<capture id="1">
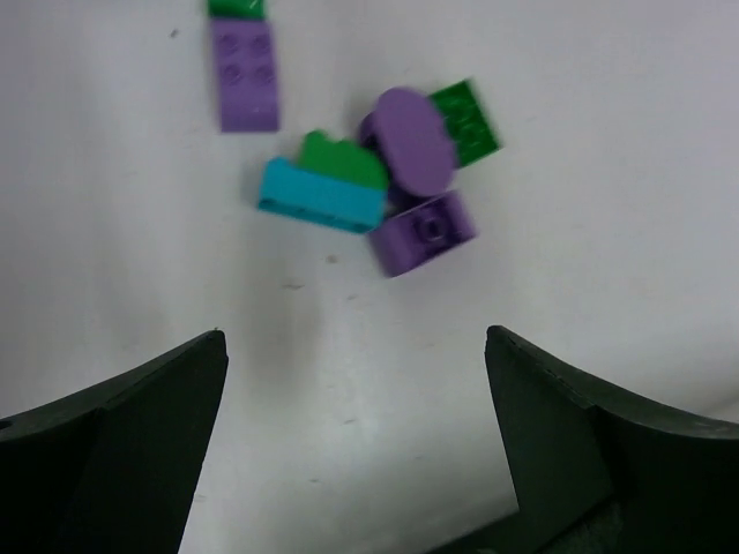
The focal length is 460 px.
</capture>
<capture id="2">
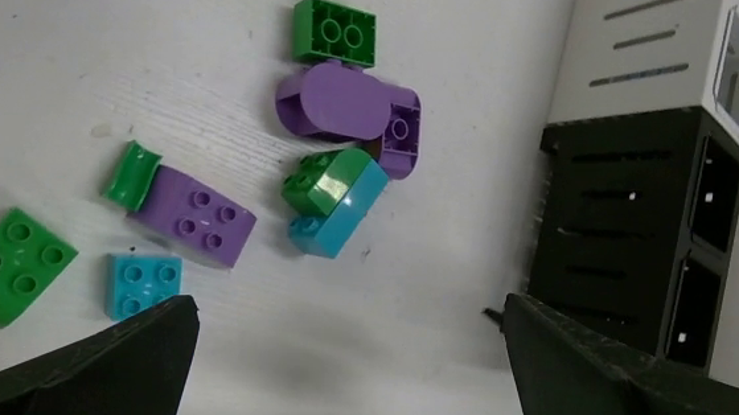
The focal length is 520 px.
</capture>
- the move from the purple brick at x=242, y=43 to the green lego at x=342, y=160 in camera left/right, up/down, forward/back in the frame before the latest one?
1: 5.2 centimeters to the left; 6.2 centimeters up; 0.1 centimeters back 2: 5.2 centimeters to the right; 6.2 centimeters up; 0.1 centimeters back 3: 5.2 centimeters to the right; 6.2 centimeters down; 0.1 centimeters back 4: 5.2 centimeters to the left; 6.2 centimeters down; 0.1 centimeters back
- 3
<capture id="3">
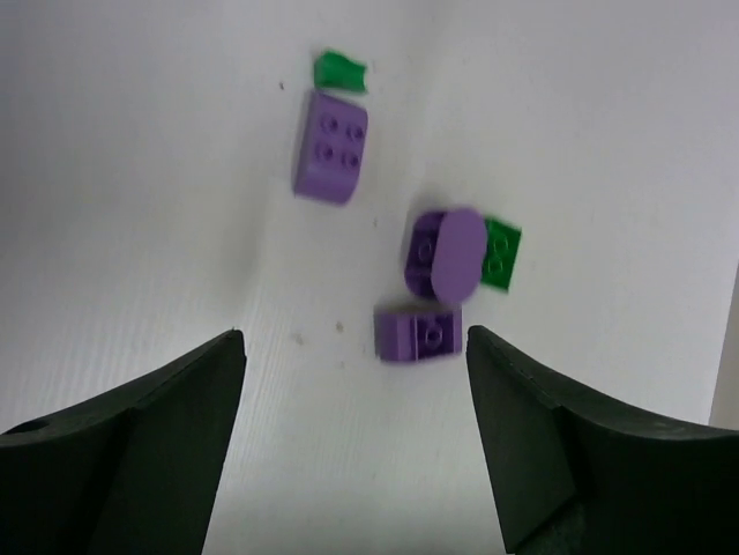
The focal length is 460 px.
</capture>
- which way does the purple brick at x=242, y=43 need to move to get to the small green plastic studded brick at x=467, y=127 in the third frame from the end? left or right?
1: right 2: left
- 1
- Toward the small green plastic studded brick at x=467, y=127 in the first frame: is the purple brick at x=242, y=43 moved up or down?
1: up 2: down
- 2
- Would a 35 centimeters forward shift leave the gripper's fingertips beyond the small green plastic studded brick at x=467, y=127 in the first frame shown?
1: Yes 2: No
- 1
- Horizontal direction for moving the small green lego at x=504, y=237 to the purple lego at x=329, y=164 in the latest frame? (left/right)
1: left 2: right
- 1
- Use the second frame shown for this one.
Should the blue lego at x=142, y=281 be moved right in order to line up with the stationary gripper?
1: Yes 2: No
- 1
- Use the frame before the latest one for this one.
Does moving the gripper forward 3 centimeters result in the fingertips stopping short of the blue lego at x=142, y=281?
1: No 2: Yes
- 2
